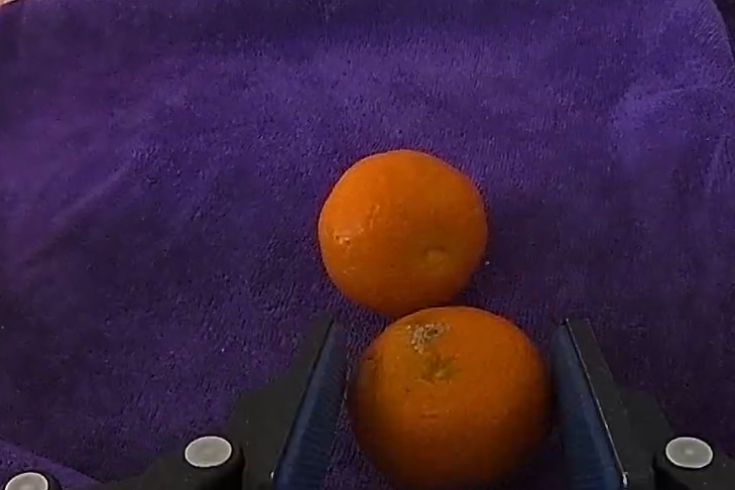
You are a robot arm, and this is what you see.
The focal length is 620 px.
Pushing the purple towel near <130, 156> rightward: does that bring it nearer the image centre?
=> Yes.
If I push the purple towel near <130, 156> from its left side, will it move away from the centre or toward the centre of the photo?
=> Toward the centre.
